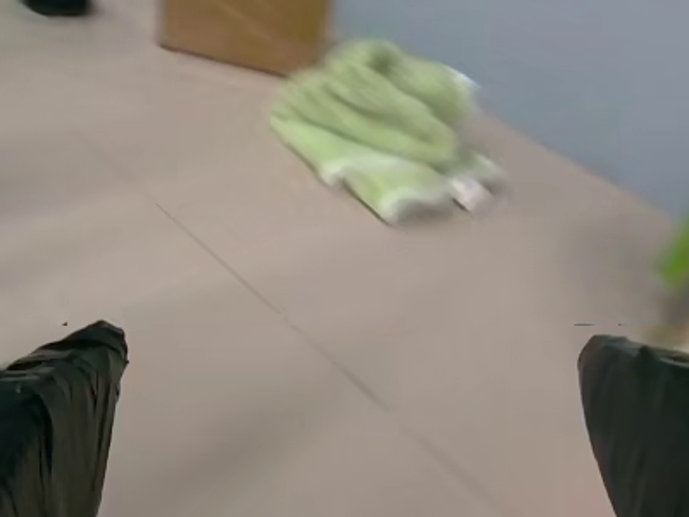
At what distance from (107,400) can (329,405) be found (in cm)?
19.4

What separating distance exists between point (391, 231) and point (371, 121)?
0.254 feet

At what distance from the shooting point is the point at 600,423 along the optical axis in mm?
98

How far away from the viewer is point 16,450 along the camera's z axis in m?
0.060

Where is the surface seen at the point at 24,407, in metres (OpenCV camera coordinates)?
(-0.032, 0.015, 0.065)

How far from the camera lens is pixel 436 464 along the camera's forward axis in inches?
10.40

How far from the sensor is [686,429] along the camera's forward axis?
7.7 cm

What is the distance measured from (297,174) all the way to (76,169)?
5.81 inches

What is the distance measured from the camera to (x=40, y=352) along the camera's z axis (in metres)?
0.084

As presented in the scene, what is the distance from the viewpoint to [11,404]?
6.6 centimetres

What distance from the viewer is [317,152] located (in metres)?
0.470

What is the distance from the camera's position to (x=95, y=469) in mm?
85

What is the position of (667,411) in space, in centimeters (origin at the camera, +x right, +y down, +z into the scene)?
(3.7, 1.8, 8.1)

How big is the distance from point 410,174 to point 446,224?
42 mm

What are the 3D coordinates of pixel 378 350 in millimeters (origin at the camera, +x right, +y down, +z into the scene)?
(15, 43, 317)

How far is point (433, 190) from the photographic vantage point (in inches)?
17.85
